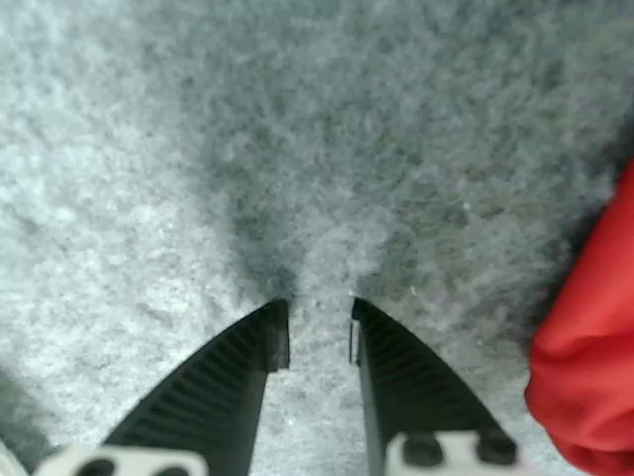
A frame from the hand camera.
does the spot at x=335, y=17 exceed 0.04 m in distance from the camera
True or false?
true
